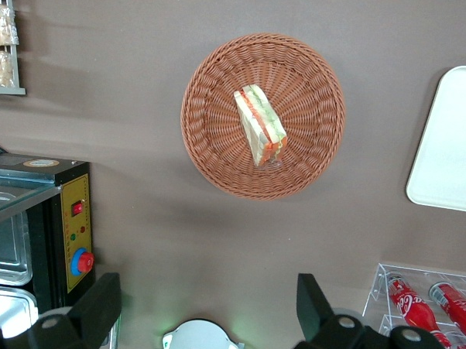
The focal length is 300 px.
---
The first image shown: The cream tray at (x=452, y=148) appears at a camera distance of 0.571 m.
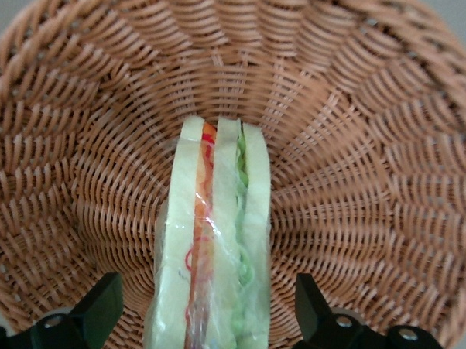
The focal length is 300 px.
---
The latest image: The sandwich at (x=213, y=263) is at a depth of 0.125 m.
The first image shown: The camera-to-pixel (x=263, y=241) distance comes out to 0.650 m.
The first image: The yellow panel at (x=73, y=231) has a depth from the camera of 0.586 m.
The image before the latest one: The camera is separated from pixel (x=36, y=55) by 0.588 m.
